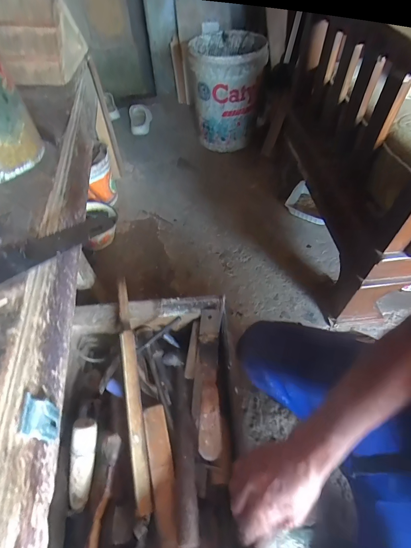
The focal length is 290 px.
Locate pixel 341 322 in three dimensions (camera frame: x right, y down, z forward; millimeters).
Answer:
(370, 132, 785)

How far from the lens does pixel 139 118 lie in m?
1.405

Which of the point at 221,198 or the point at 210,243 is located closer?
the point at 210,243

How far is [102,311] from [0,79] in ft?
1.326

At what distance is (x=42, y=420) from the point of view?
301 millimetres

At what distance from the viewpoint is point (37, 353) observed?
1.073 ft

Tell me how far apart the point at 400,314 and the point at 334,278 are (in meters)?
0.199

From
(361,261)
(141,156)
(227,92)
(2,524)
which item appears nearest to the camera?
(2,524)

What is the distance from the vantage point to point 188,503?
0.395m

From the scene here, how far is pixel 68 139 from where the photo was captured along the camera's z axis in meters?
0.589

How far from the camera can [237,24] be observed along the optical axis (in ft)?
4.035

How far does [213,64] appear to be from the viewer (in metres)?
1.040

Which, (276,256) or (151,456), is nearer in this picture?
(151,456)

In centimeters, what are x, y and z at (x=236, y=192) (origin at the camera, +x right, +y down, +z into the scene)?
(13.0, -33.9, 120.4)

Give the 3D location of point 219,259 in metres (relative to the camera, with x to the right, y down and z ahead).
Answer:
(0.046, -0.046, 0.942)

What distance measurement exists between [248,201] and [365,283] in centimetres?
68.0

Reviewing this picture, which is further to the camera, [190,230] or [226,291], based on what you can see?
[190,230]

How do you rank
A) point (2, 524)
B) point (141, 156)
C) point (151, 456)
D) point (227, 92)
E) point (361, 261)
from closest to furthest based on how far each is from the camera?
point (2, 524) < point (151, 456) < point (361, 261) < point (227, 92) < point (141, 156)

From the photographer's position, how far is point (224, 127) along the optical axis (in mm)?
1198

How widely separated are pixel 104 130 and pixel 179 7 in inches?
32.10

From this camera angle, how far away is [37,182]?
474 millimetres

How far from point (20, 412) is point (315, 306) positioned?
2.458 ft

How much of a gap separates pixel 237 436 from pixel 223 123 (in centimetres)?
113.8
